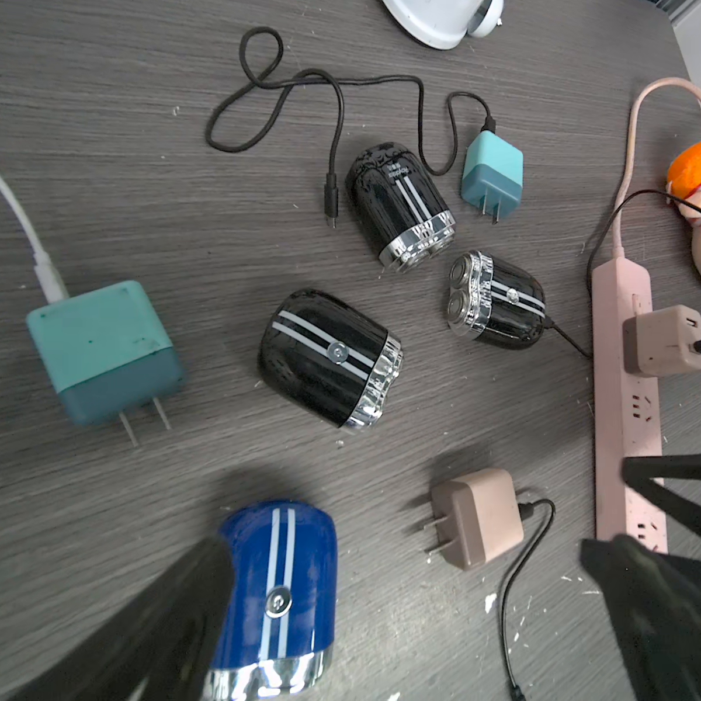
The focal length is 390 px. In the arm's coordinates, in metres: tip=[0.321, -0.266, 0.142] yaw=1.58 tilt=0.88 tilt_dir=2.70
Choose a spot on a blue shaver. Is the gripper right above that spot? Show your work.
Blue shaver: at (280, 583)
Going straight down, the gripper lands at: (314, 517)
Offset right in the image ≈ -0.013 m
Offset up in the image ≈ -0.022 m
Image right, in the arm's axes = (cos(yaw), sin(yaw)) = (cos(1.58), sin(1.58)) = (-0.009, 1.000)
Image up, in the arm's axes = (-sin(yaw), cos(yaw)) = (-1.000, -0.009)
Move = offset right × image right + offset up × image up = -0.013 × (-0.009, 1.000) + (-0.022) × (-1.000, -0.009) = (0.022, -0.013) m
Goal = tip + move = (0.321, -0.266) + (0.022, -0.013) = (0.343, -0.279) m
Length of the move = √(0.022² + (-0.013)²) = 0.026 m
Lined up (within 0.02 m)? 0.026 ≥ 0.02, so no
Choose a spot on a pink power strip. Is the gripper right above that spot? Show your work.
Pink power strip: at (621, 388)
Going straight down, the gripper lands at: (314, 517)
Offset right in the image ≈ 0.231 m
Offset up in the image ≈ 0.071 m
Image right, in the arm's axes = (cos(yaw), sin(yaw)) = (cos(1.58), sin(1.58)) = (-0.009, 1.000)
Image up, in the arm's axes = (-sin(yaw), cos(yaw)) = (-1.000, -0.009)
Move = offset right × image right + offset up × image up = 0.231 × (-0.009, 1.000) + 0.071 × (-1.000, -0.009) = (-0.073, 0.230) m
Goal = tip + move = (0.321, -0.266) + (-0.073, 0.230) = (0.248, -0.036) m
Length of the move = √((-0.073)² + 0.230²) = 0.241 m
Lined up (within 0.02 m)? 0.241 ≥ 0.02, so no
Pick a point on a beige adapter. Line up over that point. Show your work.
Beige adapter: at (665, 340)
Going straight down, the gripper lands at: (314, 517)
Offset right in the image ≈ 0.234 m
Offset up in the image ≈ 0.098 m
Image right, in the arm's axes = (cos(yaw), sin(yaw)) = (cos(1.58), sin(1.58)) = (-0.009, 1.000)
Image up, in the arm's axes = (-sin(yaw), cos(yaw)) = (-1.000, -0.009)
Move = offset right × image right + offset up × image up = 0.234 × (-0.009, 1.000) + 0.098 × (-1.000, -0.009) = (-0.100, 0.233) m
Goal = tip + move = (0.321, -0.266) + (-0.100, 0.233) = (0.221, -0.033) m
Length of the move = √((-0.100)² + 0.233²) = 0.254 m
Already lined up (within 0.02 m)? 0.254 ≥ 0.02, so no
